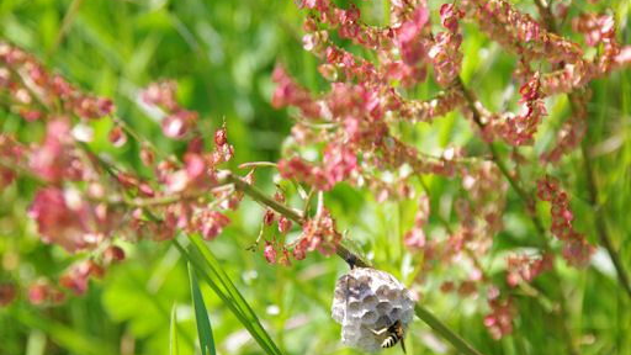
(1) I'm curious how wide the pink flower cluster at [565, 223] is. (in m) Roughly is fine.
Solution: 0.01 meters.
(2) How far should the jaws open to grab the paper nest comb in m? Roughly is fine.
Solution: 0.03 meters.
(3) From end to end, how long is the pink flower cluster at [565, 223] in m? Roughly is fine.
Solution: 0.04 meters.
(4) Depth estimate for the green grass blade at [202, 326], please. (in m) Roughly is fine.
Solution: 0.42 meters.
